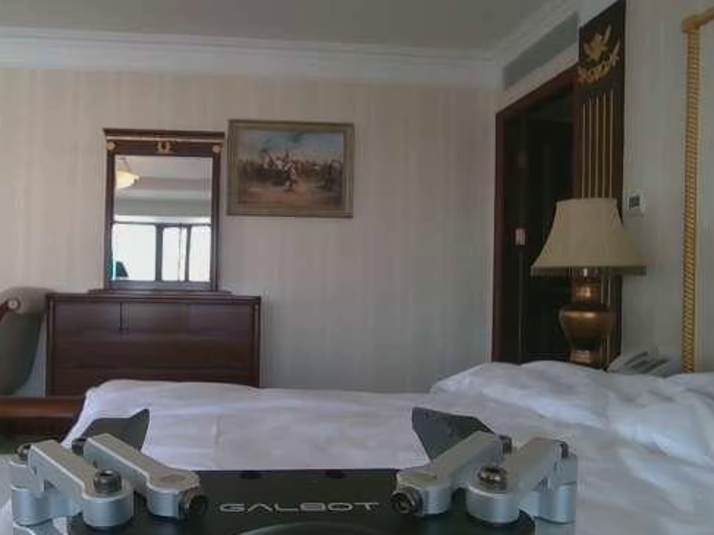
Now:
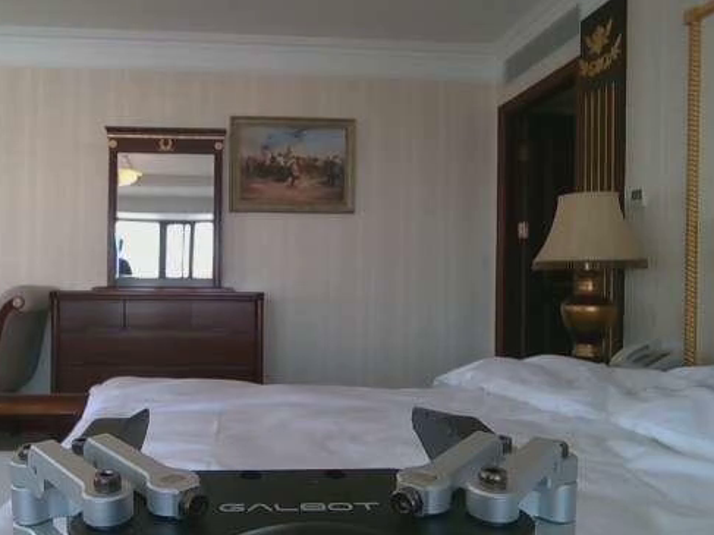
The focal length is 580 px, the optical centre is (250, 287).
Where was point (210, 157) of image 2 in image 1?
[208, 160]
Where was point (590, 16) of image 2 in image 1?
[588, 23]
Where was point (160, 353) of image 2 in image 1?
[156, 357]
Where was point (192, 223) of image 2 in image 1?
[189, 226]
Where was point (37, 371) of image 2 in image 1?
[32, 374]
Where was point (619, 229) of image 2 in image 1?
[617, 236]
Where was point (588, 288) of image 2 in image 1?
[586, 294]
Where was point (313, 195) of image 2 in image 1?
[310, 199]
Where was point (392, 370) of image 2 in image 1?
[388, 375]
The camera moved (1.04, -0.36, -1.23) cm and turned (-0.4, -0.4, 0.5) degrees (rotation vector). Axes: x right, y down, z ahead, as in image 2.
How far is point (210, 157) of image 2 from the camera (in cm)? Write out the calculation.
Match in image 1: (208, 160)
Lens distortion: small
Without the rotation = (208, 160) rotated by (0.4, 0.4, -0.5) degrees = (211, 156)
Shift in x = 211 - 210 = 1 px, too small to triangulate
Depth by eye ≈ 362.8 cm
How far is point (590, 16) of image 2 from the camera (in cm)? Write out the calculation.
Match in image 1: (588, 23)
Lens distortion: small
Without the rotation = (588, 23) rotated by (0.4, 0.4, -0.5) degrees = (592, 14)
Shift in x = 592 - 590 = 2 px, too small to triangulate
Depth by eye ≈ 281.7 cm
